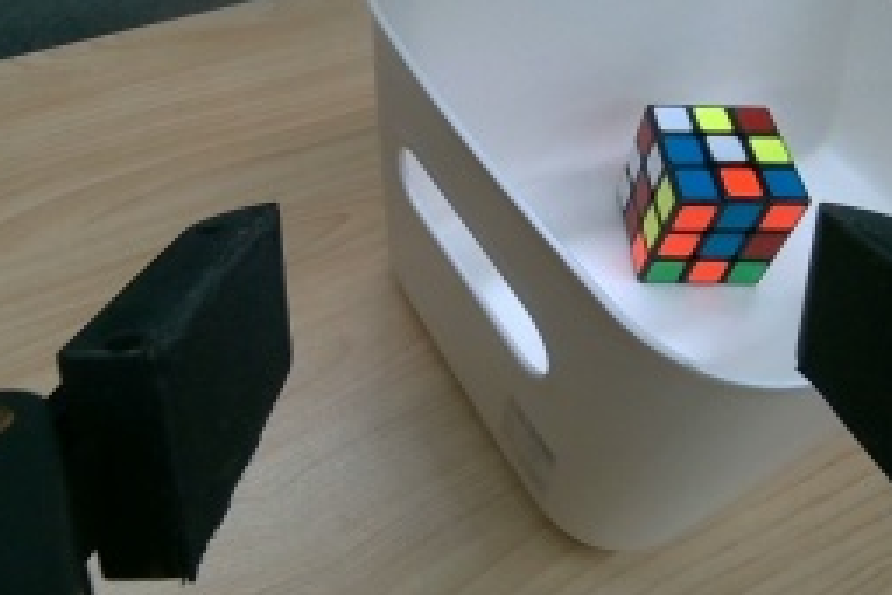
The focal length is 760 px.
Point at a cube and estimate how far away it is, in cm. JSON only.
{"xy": [715, 201], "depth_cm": 29.7}
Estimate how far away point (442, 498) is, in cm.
27.7
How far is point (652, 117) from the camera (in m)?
0.324
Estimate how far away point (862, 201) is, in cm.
38.3
